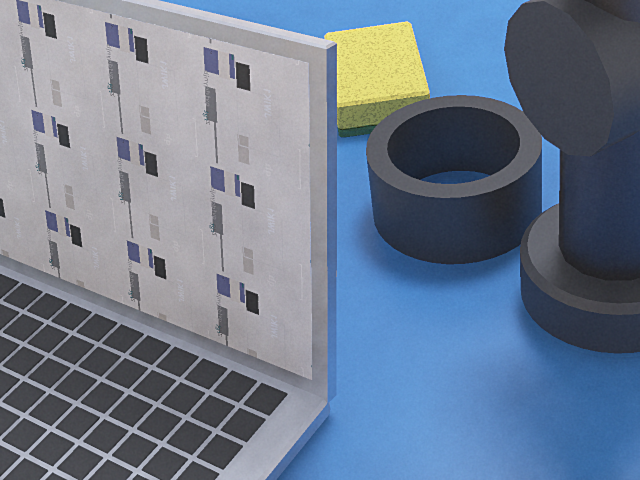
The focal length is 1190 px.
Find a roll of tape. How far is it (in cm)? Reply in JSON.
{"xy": [461, 208], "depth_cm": 65.1}
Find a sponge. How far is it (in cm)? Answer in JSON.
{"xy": [376, 75], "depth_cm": 79.0}
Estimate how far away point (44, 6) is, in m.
0.59
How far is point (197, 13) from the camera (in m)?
0.54
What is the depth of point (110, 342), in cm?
64.0
